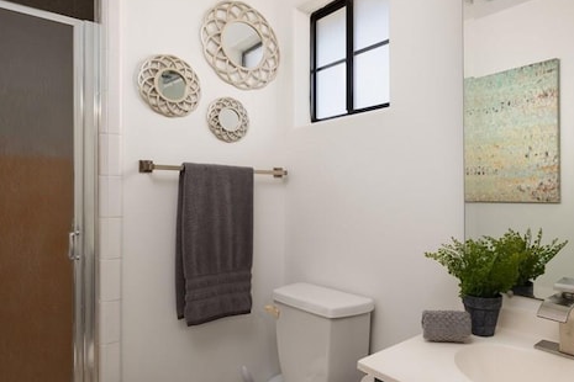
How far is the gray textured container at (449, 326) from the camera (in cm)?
95.7
